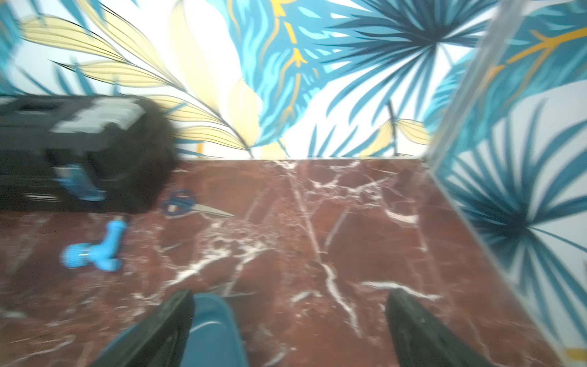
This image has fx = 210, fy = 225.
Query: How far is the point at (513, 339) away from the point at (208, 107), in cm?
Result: 70.4
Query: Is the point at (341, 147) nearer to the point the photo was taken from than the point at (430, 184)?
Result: no
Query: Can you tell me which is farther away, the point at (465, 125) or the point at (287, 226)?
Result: point at (465, 125)
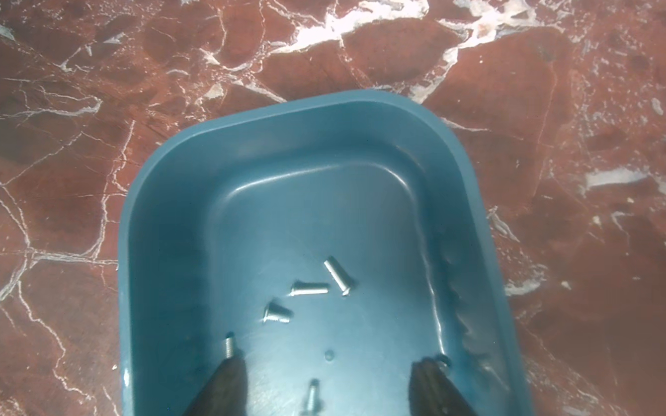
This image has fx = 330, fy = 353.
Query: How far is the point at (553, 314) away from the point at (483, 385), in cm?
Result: 6.1
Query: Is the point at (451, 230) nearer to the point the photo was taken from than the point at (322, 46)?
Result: yes
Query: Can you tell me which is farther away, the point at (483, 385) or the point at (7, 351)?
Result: point at (7, 351)
